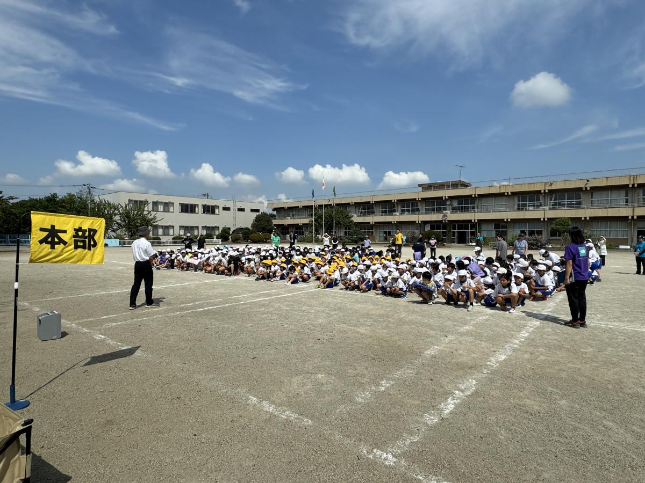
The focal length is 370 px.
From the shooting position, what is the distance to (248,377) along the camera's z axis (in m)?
4.41

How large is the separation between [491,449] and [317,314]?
4.99 m

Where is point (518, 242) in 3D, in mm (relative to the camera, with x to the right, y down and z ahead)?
(7434, 31, 14039)

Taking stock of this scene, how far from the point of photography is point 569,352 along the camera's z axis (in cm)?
529

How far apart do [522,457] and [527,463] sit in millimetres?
79

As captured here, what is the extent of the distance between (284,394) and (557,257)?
37.0ft

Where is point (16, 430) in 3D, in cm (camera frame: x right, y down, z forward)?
(-174, 108, 211)

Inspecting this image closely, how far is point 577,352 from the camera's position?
208 inches

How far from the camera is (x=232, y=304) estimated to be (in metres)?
8.88

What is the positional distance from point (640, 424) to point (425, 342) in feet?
9.00

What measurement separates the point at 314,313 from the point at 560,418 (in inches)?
195

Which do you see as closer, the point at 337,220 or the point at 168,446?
the point at 168,446

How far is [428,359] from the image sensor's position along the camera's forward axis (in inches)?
198

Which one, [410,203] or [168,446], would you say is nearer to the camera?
[168,446]

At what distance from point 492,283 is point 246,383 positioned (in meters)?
7.04

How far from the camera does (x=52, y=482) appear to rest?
2.57 meters

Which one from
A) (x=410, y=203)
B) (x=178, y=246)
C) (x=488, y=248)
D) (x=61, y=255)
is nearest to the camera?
(x=61, y=255)

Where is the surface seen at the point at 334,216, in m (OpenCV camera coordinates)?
(1.58, -3.27, 48.44)

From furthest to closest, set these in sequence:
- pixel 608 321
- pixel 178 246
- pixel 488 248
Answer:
pixel 178 246
pixel 488 248
pixel 608 321

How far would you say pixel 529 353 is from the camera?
5.29 meters

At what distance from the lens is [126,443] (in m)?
3.05

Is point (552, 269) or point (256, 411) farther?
point (552, 269)

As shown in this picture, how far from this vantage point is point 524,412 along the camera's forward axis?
358cm
